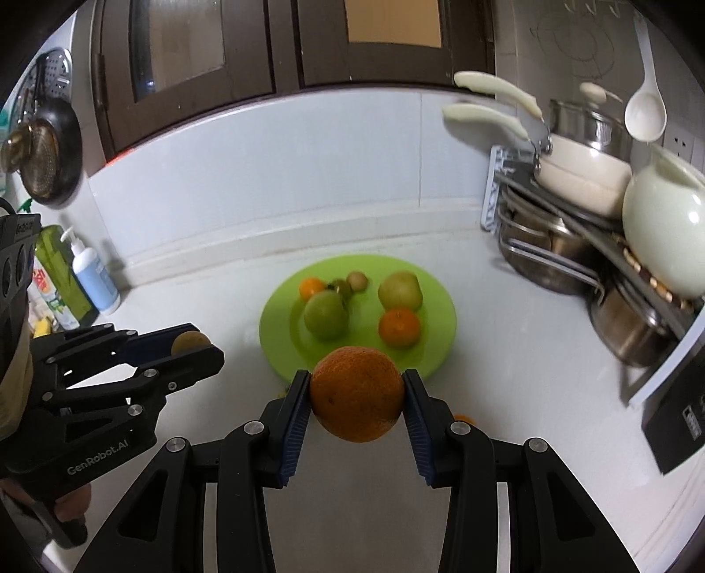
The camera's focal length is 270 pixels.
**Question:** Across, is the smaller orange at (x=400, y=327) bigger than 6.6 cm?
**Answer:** no

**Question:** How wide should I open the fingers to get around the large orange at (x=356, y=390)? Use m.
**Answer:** 0.04 m

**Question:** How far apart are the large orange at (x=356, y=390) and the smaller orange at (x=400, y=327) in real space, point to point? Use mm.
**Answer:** 172 mm

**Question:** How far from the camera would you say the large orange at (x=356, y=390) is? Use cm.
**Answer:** 10 cm

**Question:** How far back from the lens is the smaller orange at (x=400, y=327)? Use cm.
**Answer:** 26 cm

